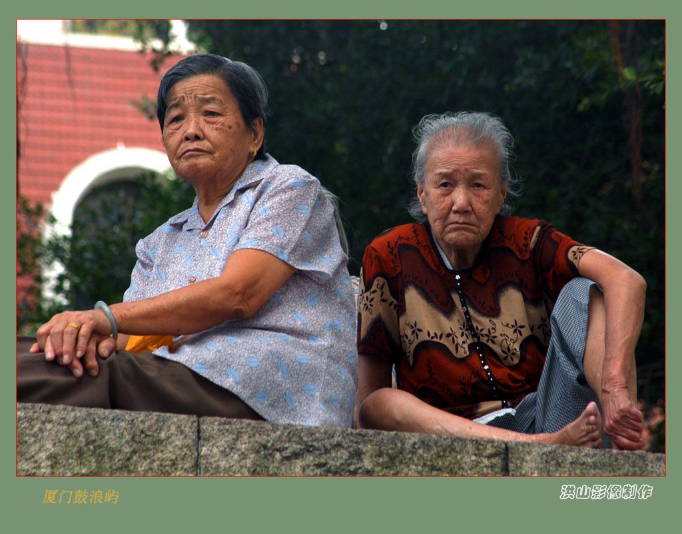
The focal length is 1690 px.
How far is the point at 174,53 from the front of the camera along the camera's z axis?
14.8 m

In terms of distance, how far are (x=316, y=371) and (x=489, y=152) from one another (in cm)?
149

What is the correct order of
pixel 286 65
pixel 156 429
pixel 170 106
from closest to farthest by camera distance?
pixel 156 429 < pixel 170 106 < pixel 286 65

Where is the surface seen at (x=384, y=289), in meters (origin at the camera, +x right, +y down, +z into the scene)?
(0.17, 0.09, 6.79)

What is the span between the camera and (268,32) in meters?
13.6

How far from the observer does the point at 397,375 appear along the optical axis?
6855 millimetres

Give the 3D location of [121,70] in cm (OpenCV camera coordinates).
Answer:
(-259, -232, 2000)

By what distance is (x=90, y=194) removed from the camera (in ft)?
65.4

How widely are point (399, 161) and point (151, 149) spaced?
7748 millimetres

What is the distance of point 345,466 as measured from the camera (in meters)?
5.01

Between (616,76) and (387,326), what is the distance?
484 centimetres

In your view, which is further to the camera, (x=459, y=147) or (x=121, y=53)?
(x=121, y=53)

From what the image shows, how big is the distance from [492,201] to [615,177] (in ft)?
18.9

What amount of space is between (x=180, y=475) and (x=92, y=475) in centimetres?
25

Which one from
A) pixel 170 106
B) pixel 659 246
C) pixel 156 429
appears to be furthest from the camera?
pixel 659 246

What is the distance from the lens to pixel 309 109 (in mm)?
13414

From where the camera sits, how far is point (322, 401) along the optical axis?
5605 millimetres

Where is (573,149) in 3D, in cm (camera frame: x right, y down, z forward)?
(171, -87, 1244)

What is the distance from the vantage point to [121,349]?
5.53 meters

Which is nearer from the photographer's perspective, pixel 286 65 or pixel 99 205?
pixel 286 65

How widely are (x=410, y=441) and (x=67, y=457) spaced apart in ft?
3.35

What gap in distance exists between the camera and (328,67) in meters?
13.9
